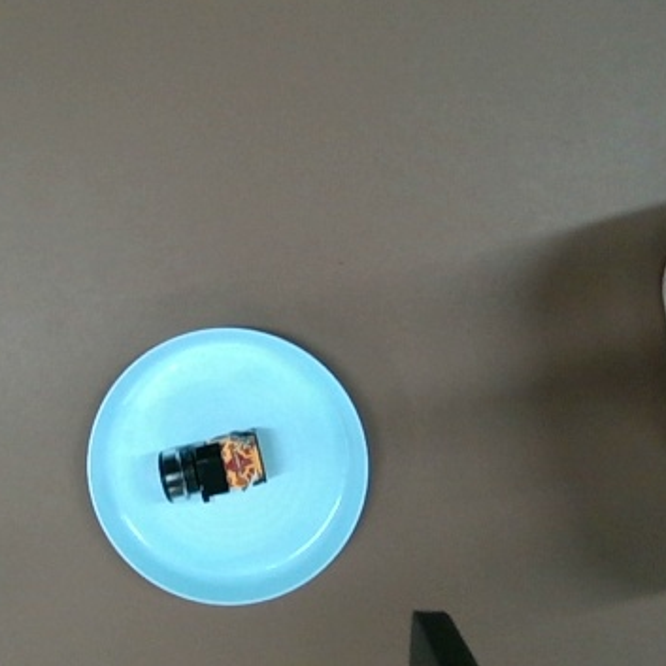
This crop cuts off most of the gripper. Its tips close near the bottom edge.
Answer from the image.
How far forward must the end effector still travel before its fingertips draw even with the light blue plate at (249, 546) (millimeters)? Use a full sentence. To be level with the light blue plate at (249, 546), the gripper must still advance 328 millimeters.
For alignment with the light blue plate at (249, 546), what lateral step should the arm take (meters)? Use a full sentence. The lateral move that lines the hand up with the light blue plate at (249, 546) is 0.015 meters to the right.
